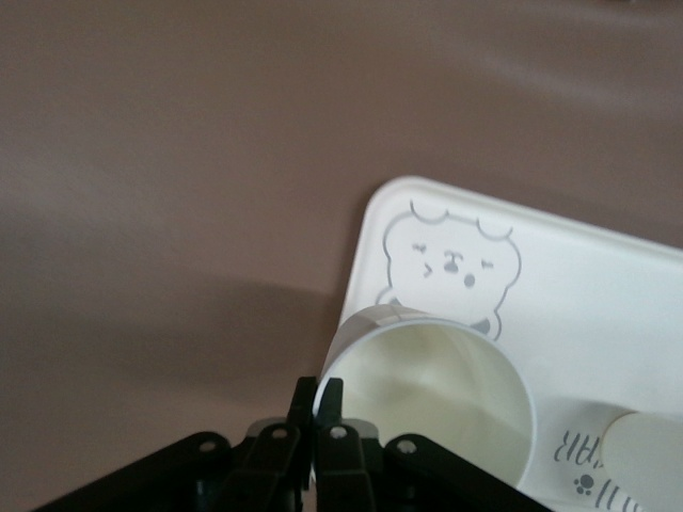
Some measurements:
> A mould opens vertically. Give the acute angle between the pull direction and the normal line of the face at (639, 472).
88°
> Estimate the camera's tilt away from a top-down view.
7°
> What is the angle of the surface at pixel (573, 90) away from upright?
90°
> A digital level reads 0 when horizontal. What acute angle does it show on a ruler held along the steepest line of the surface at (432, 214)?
1°
